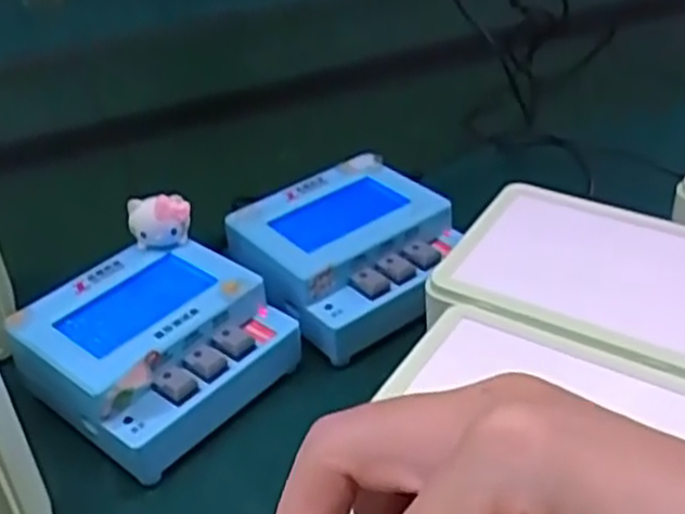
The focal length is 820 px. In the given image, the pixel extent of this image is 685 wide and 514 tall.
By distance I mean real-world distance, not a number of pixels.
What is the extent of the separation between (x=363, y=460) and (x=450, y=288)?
202 millimetres

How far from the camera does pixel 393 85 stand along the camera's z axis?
74.1 centimetres

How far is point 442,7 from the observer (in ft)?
2.21

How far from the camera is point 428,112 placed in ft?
2.36

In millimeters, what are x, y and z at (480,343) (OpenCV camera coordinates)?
(59, 37, 353)

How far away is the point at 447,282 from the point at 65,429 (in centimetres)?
18.9

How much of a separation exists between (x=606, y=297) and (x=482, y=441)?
0.996 feet

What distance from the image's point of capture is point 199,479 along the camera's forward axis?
1.196ft

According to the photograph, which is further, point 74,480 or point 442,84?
point 442,84

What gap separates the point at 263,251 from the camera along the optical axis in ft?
1.38

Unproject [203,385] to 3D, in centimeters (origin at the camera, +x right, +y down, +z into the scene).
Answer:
(-6.2, 5.7, 36.4)

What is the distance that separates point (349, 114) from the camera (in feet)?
2.45

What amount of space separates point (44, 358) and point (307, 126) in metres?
0.46

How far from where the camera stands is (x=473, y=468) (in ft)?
0.52

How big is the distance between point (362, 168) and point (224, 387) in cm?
16.9

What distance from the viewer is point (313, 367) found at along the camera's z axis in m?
0.41

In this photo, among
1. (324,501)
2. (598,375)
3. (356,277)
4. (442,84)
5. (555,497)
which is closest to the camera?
(555,497)

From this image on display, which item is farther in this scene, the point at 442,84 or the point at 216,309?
the point at 442,84

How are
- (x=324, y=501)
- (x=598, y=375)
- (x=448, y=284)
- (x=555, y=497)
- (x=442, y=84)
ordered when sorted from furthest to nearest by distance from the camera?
(x=442, y=84) > (x=448, y=284) > (x=598, y=375) > (x=324, y=501) > (x=555, y=497)

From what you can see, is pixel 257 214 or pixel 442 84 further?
pixel 442 84

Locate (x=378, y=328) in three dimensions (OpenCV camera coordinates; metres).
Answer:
(0.018, 0.035, 0.408)

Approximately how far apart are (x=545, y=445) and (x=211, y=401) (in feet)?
0.78

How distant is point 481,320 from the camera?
0.36 m
